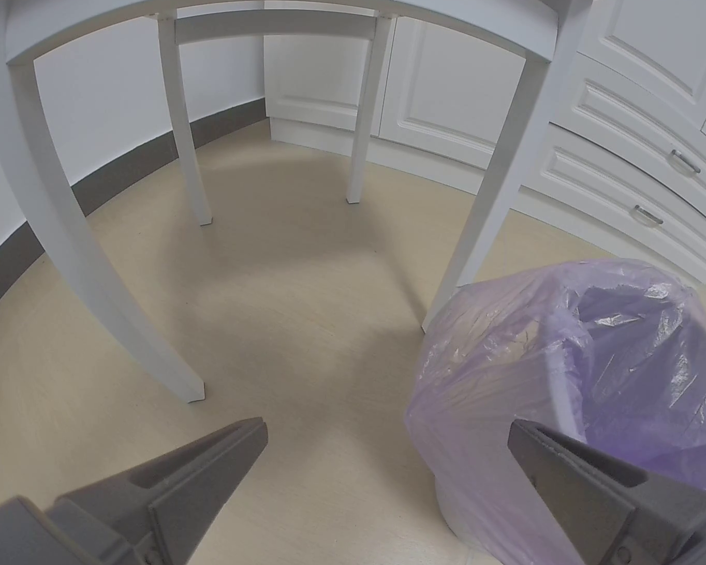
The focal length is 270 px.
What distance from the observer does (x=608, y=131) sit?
409 millimetres

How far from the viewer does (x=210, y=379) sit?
1.027 feet

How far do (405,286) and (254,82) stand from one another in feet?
3.39

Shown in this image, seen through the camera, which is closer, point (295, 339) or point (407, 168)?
point (295, 339)

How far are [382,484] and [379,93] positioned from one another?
2.674 ft

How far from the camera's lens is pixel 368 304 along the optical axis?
412 mm

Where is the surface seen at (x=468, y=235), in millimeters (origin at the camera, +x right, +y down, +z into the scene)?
(115, -48, 251)

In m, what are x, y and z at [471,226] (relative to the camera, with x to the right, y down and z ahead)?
(0.116, -0.056, 0.245)

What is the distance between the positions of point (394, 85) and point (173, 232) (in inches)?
24.64

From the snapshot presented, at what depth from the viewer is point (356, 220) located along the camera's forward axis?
565 millimetres

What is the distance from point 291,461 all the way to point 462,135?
0.76 meters

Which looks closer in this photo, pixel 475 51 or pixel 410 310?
pixel 410 310

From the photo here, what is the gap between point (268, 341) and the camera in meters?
0.36

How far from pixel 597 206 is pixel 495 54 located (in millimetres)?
475

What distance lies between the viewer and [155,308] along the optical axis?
379 millimetres

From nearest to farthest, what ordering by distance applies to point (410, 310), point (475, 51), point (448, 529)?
point (448, 529) → point (410, 310) → point (475, 51)

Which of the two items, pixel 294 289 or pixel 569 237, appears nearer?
pixel 294 289

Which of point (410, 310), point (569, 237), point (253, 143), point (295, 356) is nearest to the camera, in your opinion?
point (295, 356)

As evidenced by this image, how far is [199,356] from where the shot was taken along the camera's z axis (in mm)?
334

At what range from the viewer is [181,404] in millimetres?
287

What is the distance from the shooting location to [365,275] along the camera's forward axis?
0.45 meters

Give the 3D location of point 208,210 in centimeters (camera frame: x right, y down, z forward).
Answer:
(-29.8, -14.8, 51.5)

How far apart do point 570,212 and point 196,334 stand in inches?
35.78
